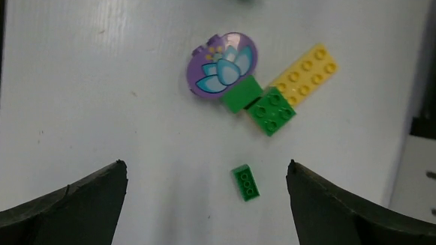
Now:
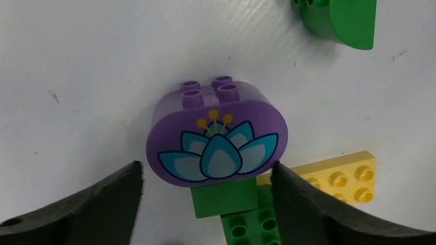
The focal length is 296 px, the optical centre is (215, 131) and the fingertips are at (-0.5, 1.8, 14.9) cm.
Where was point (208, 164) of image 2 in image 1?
[222, 77]
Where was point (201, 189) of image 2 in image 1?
[226, 94]
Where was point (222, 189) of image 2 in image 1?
[237, 89]
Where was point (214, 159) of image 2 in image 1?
[224, 73]
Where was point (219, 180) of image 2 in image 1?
[233, 84]
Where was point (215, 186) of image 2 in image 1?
[233, 89]
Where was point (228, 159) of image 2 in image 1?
[231, 70]
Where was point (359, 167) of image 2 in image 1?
[314, 52]
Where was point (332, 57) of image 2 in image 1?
[259, 4]
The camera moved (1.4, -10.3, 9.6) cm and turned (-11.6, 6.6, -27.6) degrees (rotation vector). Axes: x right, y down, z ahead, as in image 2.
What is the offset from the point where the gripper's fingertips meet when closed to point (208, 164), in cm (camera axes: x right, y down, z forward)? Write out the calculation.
Same point in image 1: (222, 77)
Lens distortion: small
Without the rotation = (222, 77) rotated by (11.6, -6.6, 27.6) degrees = (229, 16)
Disparity in y = 16 - 164 = -148 px
Pixels from centre = 16 - 131 = -115 px
Depth = (focal length * move down - pixels from centre * move ahead) / disparity = (296 * (-10.3) - (-115) * 9.6) / (-148) = (-3048.8 - (-1104)) / (-148) = -1944.8 / (-148) = 13.1 cm
Right of the camera = (x - centre x) * depth / focal length = (208 - 215) * 13.1 / 296 = -0.3 cm
Down from the camera = (y - centre y) * depth / focal length = (164 - 131) * 13.1 / 296 = 1.5 cm
Offset = (right, down, depth) - fingertips = (-0.3, 1.5, 13.1) - (-0.5, 1.8, 14.9) = (0.2, -0.3, -1.8) cm
If I closed now, would that point be between the fingertips? maybe
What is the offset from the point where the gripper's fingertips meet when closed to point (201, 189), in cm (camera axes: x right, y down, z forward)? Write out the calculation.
Same point in image 1: (226, 94)
Lens distortion: small
Without the rotation = (226, 94) rotated by (11.6, -6.6, 27.6) degrees = (224, 35)
Disparity in y = 35 - 189 = -154 px
Pixels from centre = 35 - 131 = -96 px
Depth = (focal length * move down - pixels from centre * move ahead) / disparity = (296 * (-10.3) - (-96) * 9.6) / (-154) = (-3048.8 - (-921.6)) / (-154) = -2127.2 / (-154) = 13.8 cm
Right of the camera = (x - centre x) * depth / focal length = (201 - 215) * 13.8 / 296 = -0.7 cm
Down from the camera = (y - centre y) * depth / focal length = (189 - 131) * 13.8 / 296 = 2.7 cm
Offset = (right, down, depth) - fingertips = (-0.7, 2.7, 13.8) - (-0.5, 1.8, 14.9) = (-0.2, 0.9, -1.1) cm
If I closed now, would that point be between the fingertips? yes
